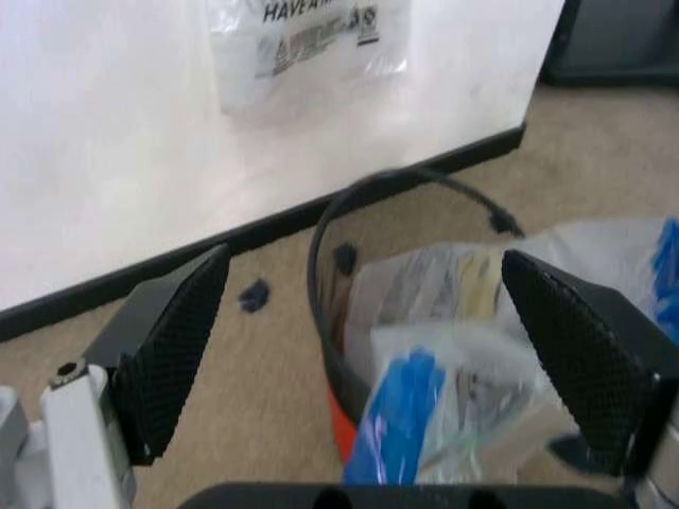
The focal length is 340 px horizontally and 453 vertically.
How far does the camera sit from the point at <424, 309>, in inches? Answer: The point at <424, 309> sits about 16.0 in away.
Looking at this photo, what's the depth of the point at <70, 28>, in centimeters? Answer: I'd say 38.4 cm.
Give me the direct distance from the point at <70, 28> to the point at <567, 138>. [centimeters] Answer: Estimated: 101.9 cm.
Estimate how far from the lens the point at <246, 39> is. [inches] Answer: 16.6 in from the camera.
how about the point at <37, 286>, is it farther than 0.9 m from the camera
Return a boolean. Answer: false
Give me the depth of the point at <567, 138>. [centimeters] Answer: Close to 87.9 cm.
